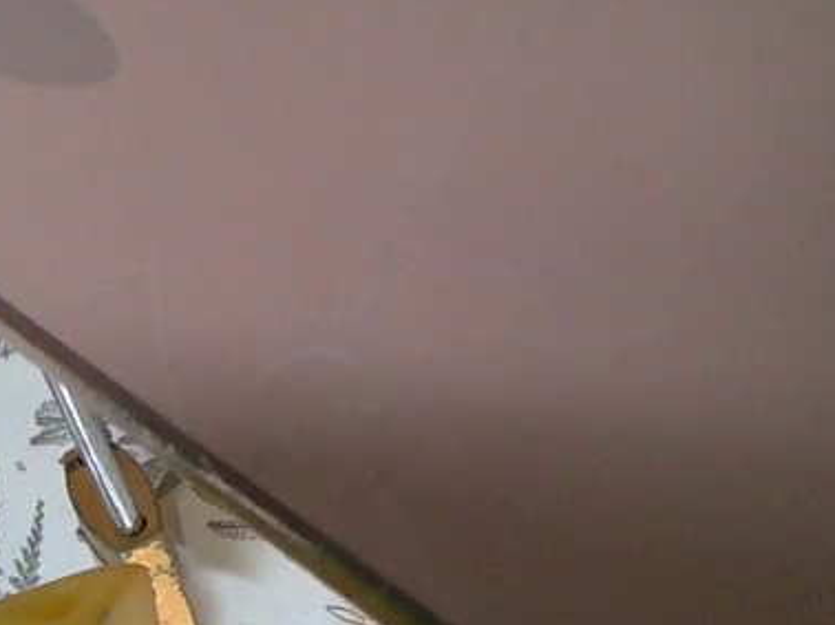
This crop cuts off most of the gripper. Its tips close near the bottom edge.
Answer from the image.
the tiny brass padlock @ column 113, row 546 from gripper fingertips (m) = 0.077
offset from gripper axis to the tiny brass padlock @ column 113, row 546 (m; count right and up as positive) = -0.046, -0.037
